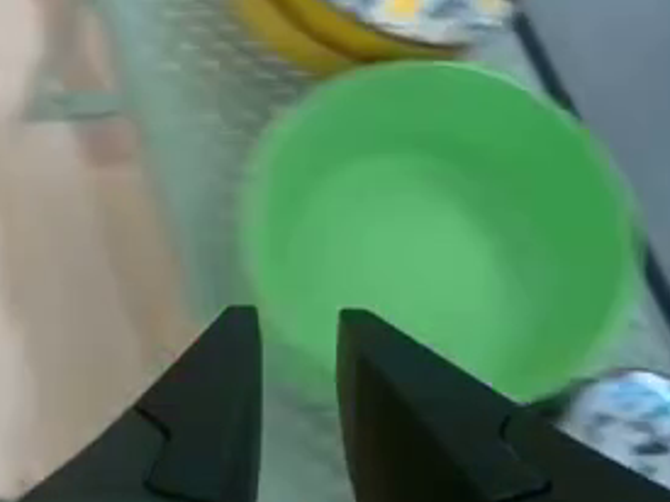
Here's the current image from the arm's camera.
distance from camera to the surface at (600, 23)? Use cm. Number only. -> 225.8
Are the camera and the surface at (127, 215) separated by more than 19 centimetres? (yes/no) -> yes
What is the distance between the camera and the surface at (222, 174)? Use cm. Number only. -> 30.2
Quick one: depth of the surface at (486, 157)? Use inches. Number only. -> 11.4
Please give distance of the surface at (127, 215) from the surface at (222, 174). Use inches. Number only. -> 5.6
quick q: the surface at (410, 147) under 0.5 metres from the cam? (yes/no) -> yes
